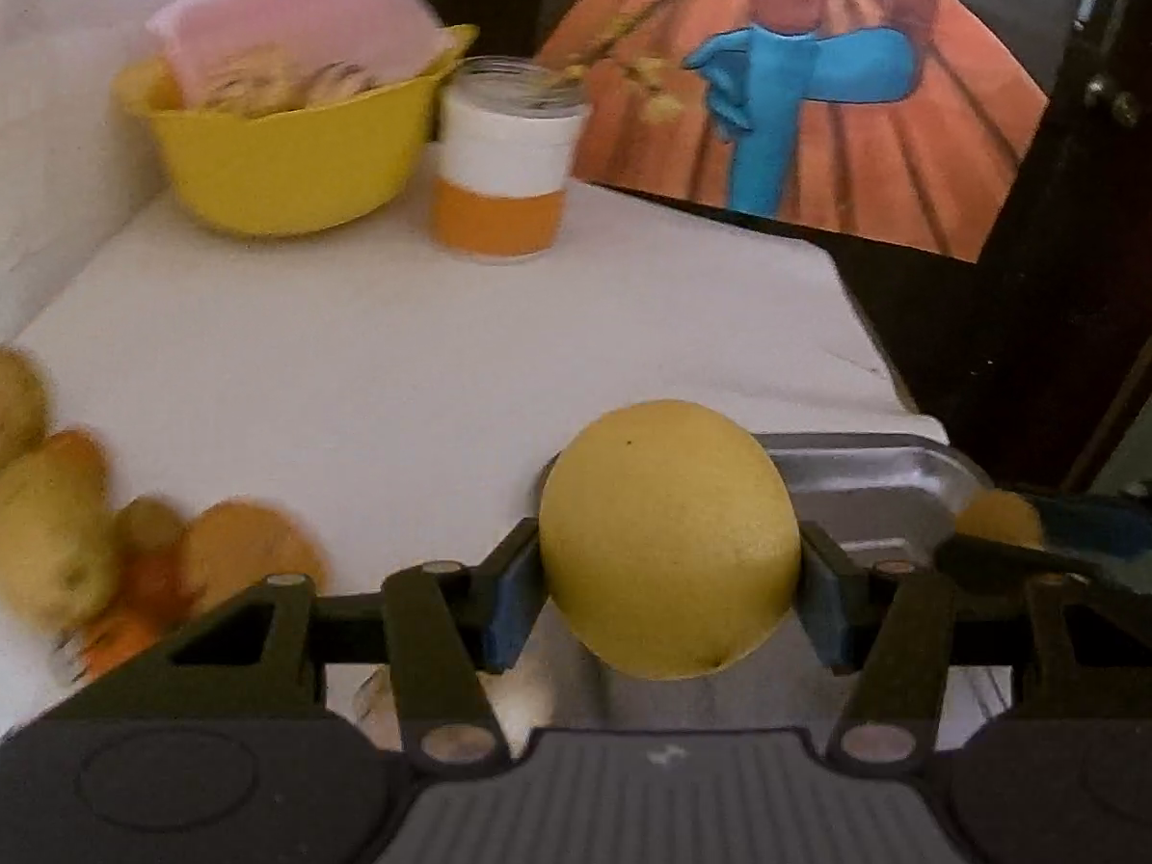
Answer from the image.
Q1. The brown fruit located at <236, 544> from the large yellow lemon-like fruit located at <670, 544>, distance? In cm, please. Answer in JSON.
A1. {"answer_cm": 13.4}

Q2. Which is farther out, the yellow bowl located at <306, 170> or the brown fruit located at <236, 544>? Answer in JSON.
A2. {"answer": "yellow bowl"}

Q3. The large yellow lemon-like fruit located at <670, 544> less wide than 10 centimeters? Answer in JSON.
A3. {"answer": true}

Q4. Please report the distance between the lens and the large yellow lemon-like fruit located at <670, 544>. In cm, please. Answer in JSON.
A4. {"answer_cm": 12.0}

